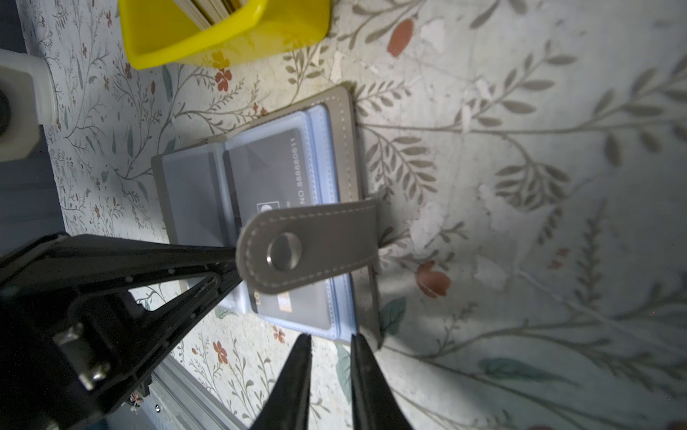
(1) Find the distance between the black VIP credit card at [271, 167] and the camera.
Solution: About 4.4 inches from the camera.
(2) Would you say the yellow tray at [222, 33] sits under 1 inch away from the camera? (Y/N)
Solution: N.
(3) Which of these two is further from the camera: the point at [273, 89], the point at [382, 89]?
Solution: The point at [273, 89] is more distant.
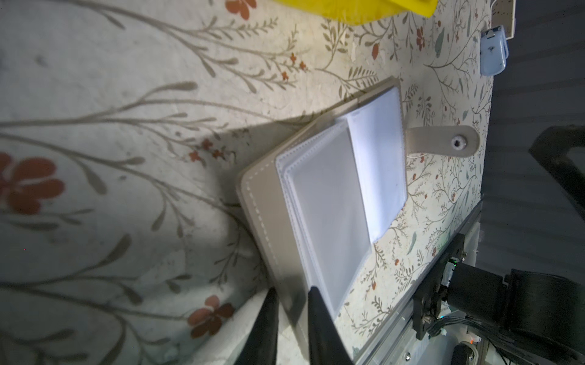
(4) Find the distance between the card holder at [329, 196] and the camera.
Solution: About 4.2 inches from the camera.
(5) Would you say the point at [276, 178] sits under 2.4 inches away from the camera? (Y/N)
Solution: N.
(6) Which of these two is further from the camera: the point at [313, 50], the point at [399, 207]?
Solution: The point at [399, 207] is more distant.
